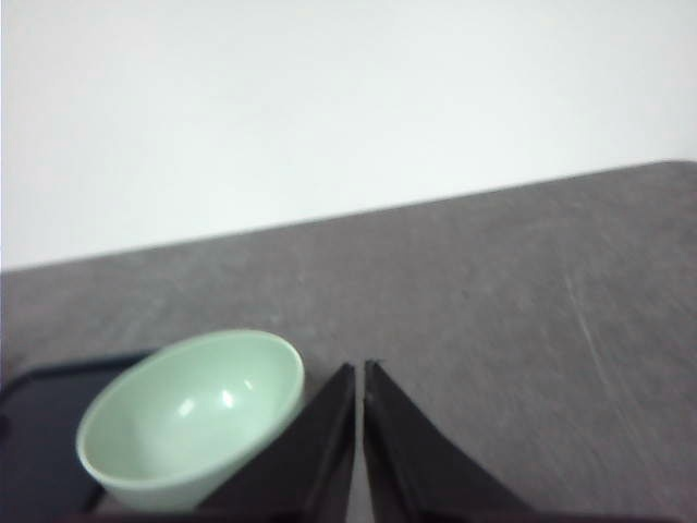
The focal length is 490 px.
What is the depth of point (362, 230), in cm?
66.9
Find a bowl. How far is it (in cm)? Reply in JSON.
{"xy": [175, 425], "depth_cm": 36.2}
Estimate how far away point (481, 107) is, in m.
0.673
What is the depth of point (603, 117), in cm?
67.6
